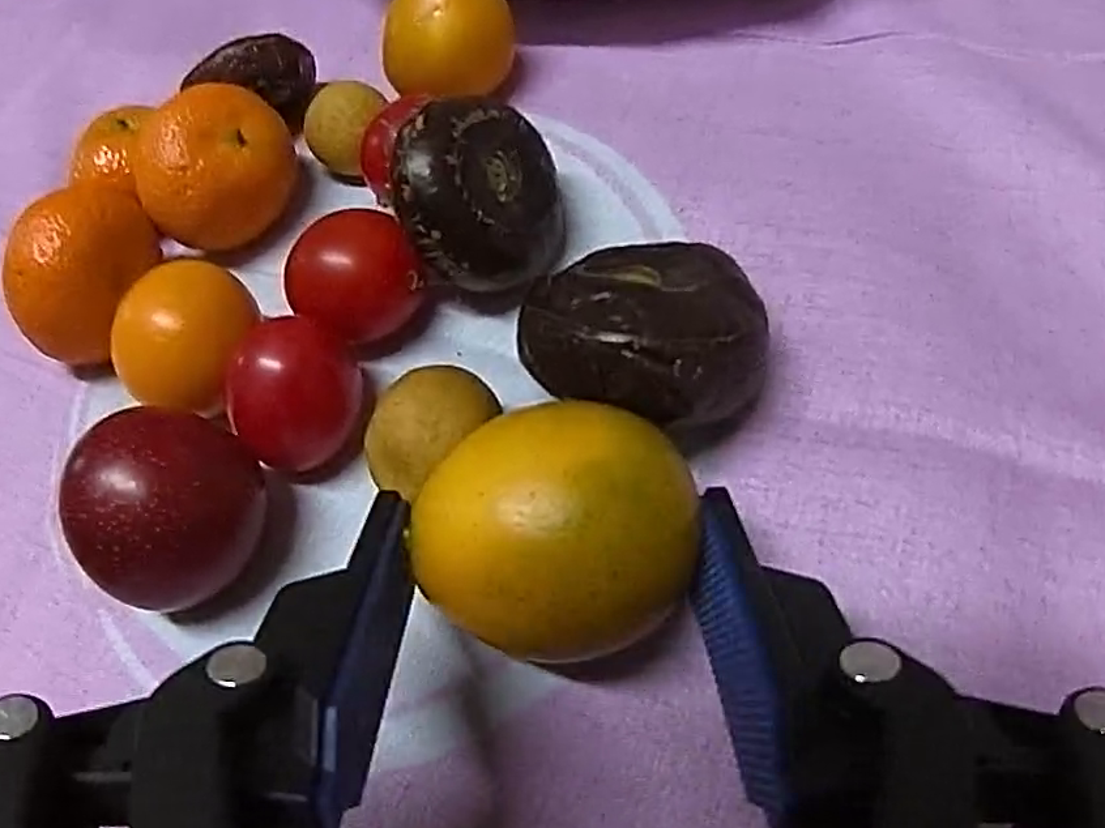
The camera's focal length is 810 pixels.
Hauling the dark red plum over to the yellow-orange fruit located at (554, 528), which side of the dark red plum is the leading side, right or left?
A. right
B. left
A

Which direction should the dark red plum be nudged, right or left, to bring it sideways toward the yellow-orange fruit located at (554, 528) in the picture?
A. left
B. right
B

